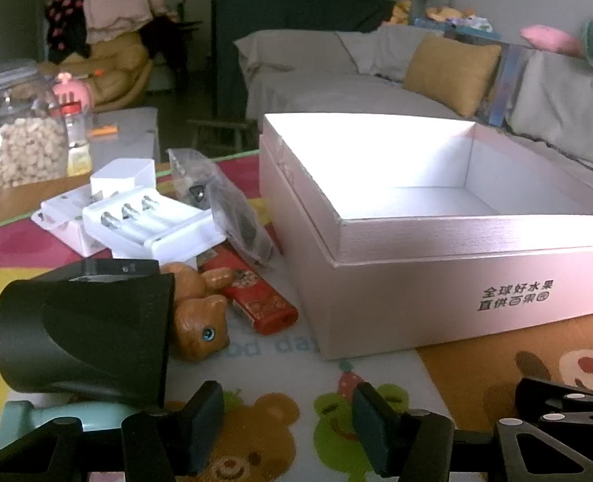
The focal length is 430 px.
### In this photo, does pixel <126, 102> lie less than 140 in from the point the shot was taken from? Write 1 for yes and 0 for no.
1

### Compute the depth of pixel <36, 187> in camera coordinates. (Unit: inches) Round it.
16

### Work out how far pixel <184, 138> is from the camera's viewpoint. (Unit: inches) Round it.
84

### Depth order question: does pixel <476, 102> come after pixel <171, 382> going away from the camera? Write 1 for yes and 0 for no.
1

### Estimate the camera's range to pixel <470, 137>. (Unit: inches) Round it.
14

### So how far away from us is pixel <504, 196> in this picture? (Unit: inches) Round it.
13

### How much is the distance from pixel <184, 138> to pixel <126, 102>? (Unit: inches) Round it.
16

